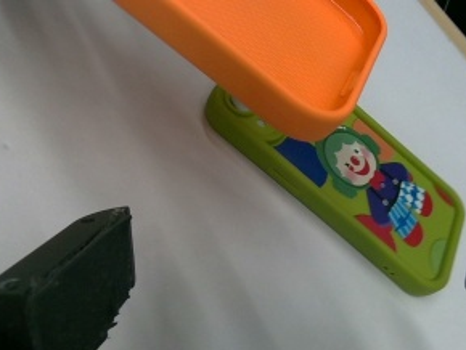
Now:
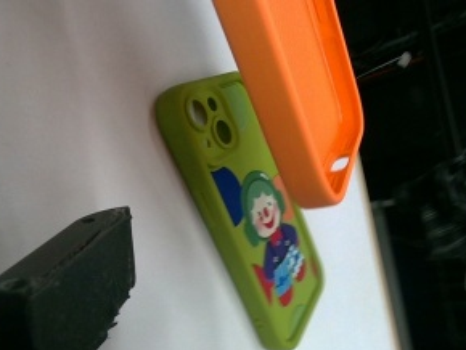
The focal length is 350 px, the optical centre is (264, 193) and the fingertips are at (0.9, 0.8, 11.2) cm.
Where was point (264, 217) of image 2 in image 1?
[354, 166]
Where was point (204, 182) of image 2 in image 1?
[270, 158]
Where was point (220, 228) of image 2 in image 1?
[306, 193]
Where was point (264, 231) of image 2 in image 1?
[360, 180]
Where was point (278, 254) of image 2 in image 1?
[387, 196]
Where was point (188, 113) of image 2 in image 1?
[230, 106]
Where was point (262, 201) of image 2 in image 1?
[346, 151]
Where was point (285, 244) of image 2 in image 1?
[393, 184]
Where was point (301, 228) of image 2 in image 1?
[408, 161]
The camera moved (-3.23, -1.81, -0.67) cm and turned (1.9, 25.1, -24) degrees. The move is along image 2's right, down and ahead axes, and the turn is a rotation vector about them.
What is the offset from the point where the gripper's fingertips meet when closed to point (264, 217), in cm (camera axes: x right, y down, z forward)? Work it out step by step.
In image 1: (354, 166)
Lens distortion: small
Corrected for the turn = (354, 166) rotated by (-1.9, -25.1, 24) degrees = (203, 184)
Disparity in x = 203 − 264 = -61 px
Pixels from centre = 203 − 264 = -61 px
Depth = (focal length × move right − pixels from centre × move ahead) / disparity = (350 × (-3.23) − (-61) × (-0.67)) / (-61) = (-1130.5 − 40.87) / (-61) = -1171.37 / (-61) = 19.2 cm
Right of the camera = (x − centre x) × depth / focal length = (264 − 264) × 19.2 / 350 = 0.0 cm
Down from the camera = (y − centre y) × depth / focal length = (217 − 193) × 19.2 / 350 = 1.3 cm
From the fingertips = (right, down, depth) − fingertips = (0.0, 1.3, 19.2) − (0.9, 0.8, 11.2) = (-0.9, 0.5, 8.0) cm
Between the fingers? no
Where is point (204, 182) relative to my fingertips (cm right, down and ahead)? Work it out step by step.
In image 1: (270, 158)
Lens distortion: small
Corrected for the turn = (270, 158) rotated by (-1.9, -25.1, 24) degrees = (126, 139)
Disparity in x = 126 − 204 = -78 px
Pixels from centre = 126 − 264 = -138 px
Depth = (focal length × move right − pixels from centre × move ahead) / disparity = (350 × (-3.23) − (-138) × (-0.67)) / (-78) = (-1130.5 − 92.46) / (-78) = -1222.96 / (-78) = 15.7 cm
Right of the camera = (x − centre x) × depth / focal length = (204 − 264) × 15.7 / 350 = -2.7 cm
Down from the camera = (y − centre y) × depth / focal length = (182 − 193) × 15.7 / 350 = -0.5 cm
From the fingertips = (right, down, depth) − fingertips = (-2.7, -0.5, 15.7) − (0.9, 0.8, 11.2) = (-3.6, -1.3, 4.5) cm
Between the fingers? no
